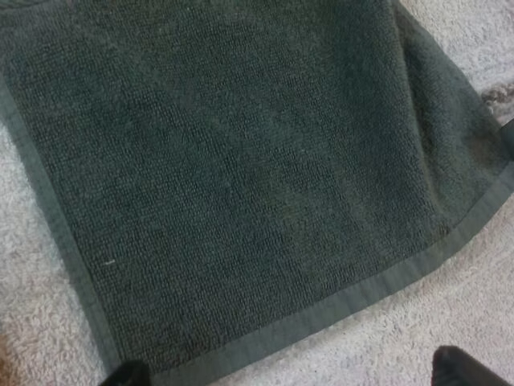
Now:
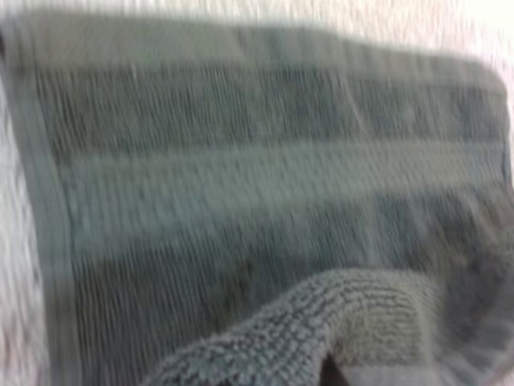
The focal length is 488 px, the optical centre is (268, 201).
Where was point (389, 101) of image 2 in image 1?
out of view
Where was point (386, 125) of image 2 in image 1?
out of view
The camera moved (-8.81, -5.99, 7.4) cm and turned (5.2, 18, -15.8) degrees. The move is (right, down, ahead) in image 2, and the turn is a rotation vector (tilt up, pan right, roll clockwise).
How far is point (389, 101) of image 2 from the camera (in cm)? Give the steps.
Same point in image 1: out of view, so can't triangulate
Estimated depth ≈ 16.3 cm
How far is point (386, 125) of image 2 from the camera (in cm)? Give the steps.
Same point in image 1: out of view, so can't triangulate
Estimated depth ≈ 16.0 cm
